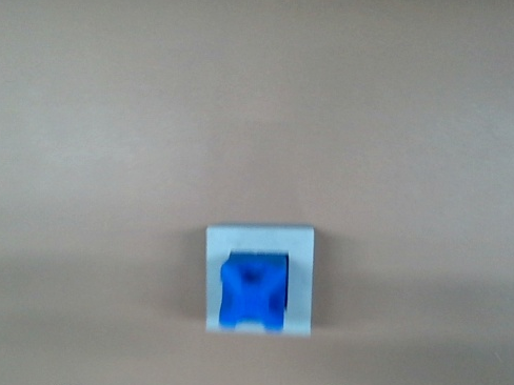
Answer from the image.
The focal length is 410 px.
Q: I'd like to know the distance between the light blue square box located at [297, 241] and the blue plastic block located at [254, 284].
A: 5.2 cm.
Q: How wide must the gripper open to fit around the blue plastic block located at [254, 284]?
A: 5.4 cm.
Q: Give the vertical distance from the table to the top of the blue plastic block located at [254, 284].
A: 8.4 cm.
